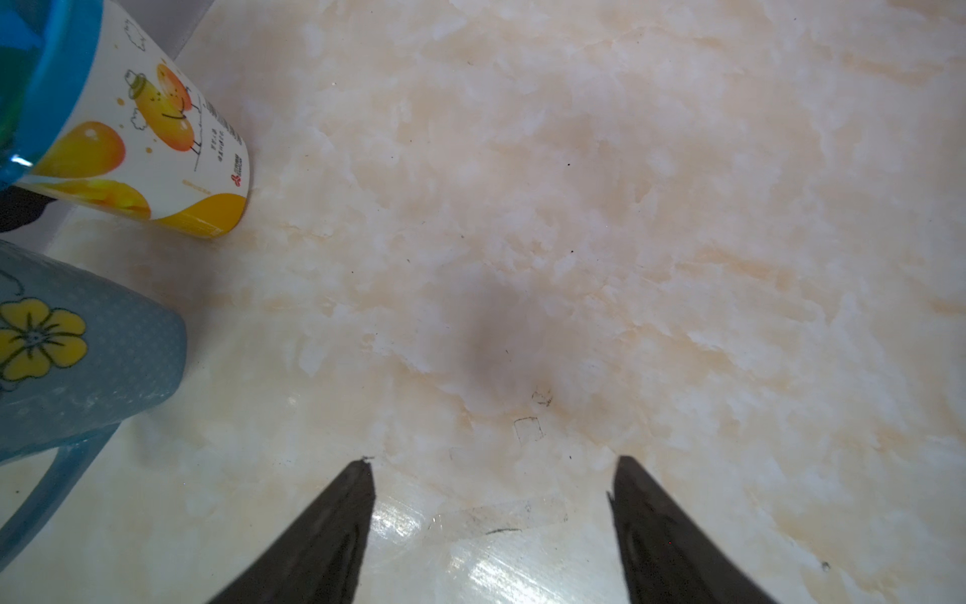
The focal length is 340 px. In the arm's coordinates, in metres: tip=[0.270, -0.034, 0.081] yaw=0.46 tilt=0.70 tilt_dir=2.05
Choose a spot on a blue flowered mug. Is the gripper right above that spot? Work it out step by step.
Blue flowered mug: at (92, 345)
Going straight down, the gripper lands at: (488, 438)
Offset right in the picture ≈ -0.147 m
Offset up in the picture ≈ 0.039 m
Picture right, in the arm's axes = (cos(yaw), sin(yaw)) = (cos(0.46), sin(0.46)) = (0.896, 0.444)
Picture up, in the arm's axes = (-sin(yaw), cos(yaw)) = (-0.444, 0.896)
Move = offset right * picture right + offset up * picture up = -0.147 * (0.896, 0.444) + 0.039 * (-0.444, 0.896) = (-0.149, -0.030) m
New position = tip + move = (0.270, -0.034) + (-0.149, -0.030) = (0.121, -0.064) m
Length of the move = sqrt((-0.149)^2 + (-0.030)^2) = 0.152 m
Lined up (within 0.02 m)? 0.152 >= 0.02, so no
